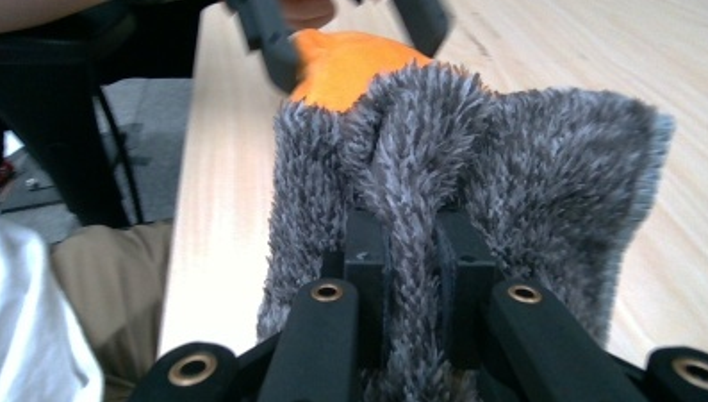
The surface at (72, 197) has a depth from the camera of forty-five centimetres.
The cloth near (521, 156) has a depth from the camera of nine centimetres.
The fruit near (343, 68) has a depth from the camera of fourteen centimetres.
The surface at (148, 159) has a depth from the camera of one hundred thirty-four centimetres.
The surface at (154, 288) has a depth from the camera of thirty-one centimetres.
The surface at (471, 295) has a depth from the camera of seven centimetres.
